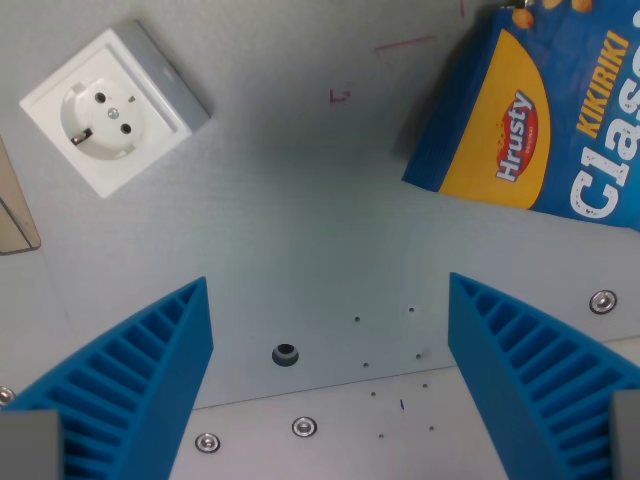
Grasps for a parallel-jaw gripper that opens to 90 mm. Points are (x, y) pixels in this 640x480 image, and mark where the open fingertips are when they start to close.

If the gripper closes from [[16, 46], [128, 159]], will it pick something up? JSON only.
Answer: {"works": false, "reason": "finger_hits_object"}

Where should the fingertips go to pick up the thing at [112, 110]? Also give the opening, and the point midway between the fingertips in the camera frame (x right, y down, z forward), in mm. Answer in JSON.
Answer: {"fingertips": [[69, 37], [175, 166]], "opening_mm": 83, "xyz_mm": [-106, -80, 328]}

